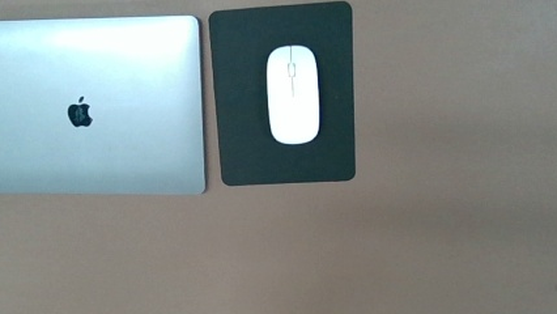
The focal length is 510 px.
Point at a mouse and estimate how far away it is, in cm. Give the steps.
Position in the image: (289, 96)
Edge pixels: (290, 45), (296, 144)
Apparent size = √((296 − 290)² + (144 − 45)²) = 99 px
Real size ≈ 11.4 cm
Distance from the camera = focal length × real size / apparent size = 510 × 11.4 / 99 = 58.7 cm
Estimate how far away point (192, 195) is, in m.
0.638
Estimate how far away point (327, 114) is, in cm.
60.2
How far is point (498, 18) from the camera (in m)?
0.563
